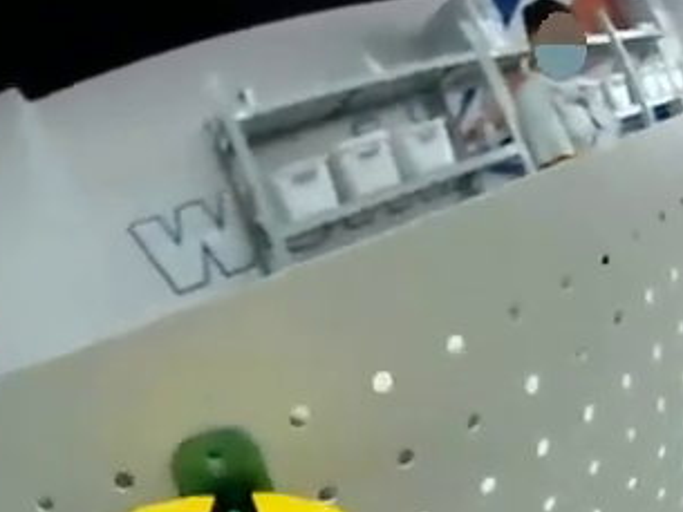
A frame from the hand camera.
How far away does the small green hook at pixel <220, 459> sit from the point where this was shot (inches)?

Somewhere near 4.4 in.

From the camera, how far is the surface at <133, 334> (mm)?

Close to 111 mm.

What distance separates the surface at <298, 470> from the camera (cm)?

12.2 cm from the camera.

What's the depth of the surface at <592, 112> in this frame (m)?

Around 1.521 m.

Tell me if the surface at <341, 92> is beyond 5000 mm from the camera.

nope

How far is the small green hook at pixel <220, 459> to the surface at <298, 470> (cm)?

Looks like 2.3 cm.

